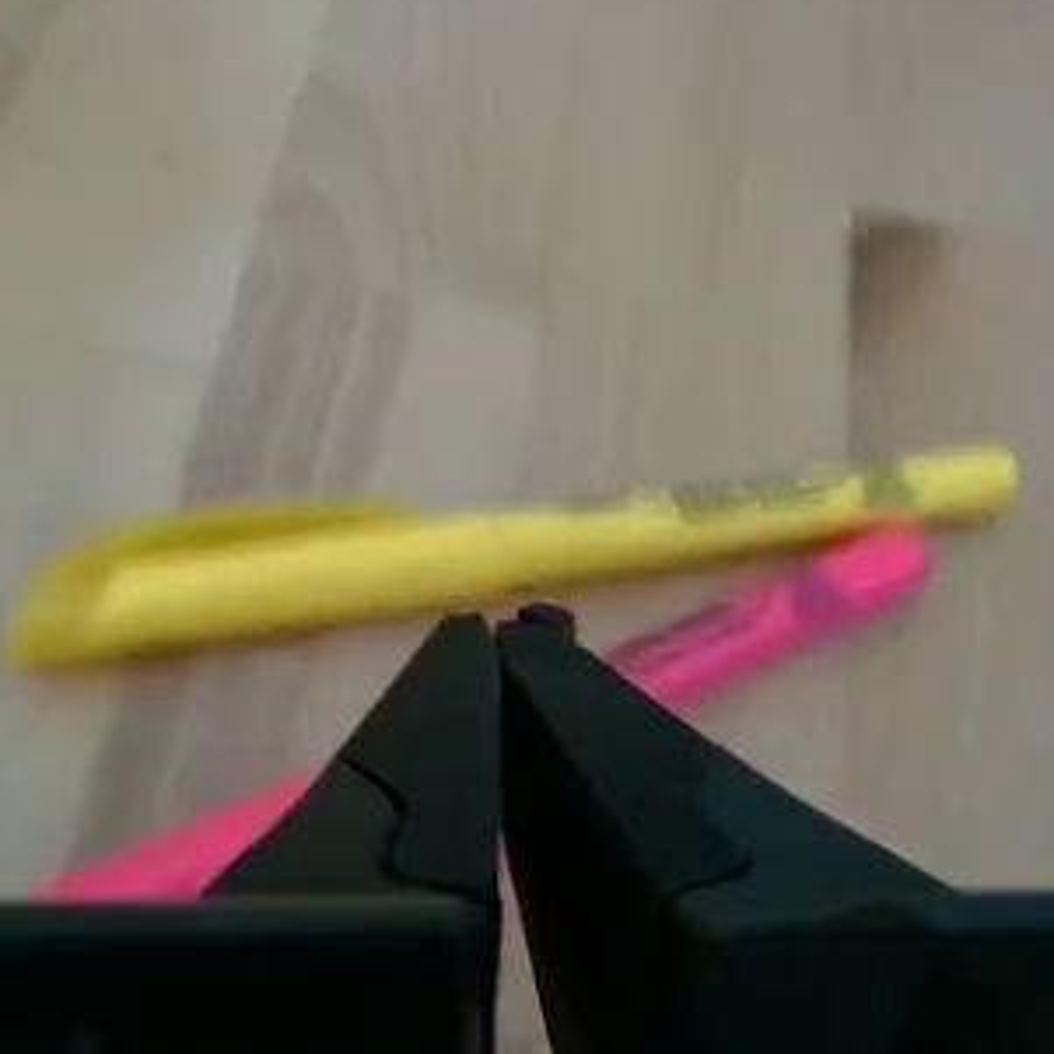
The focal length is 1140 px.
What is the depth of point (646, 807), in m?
0.07
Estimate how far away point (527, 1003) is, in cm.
13.5
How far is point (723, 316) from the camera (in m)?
0.18
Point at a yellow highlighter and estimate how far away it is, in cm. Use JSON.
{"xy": [218, 576], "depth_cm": 15.1}
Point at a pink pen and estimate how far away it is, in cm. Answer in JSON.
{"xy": [719, 646], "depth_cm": 15.4}
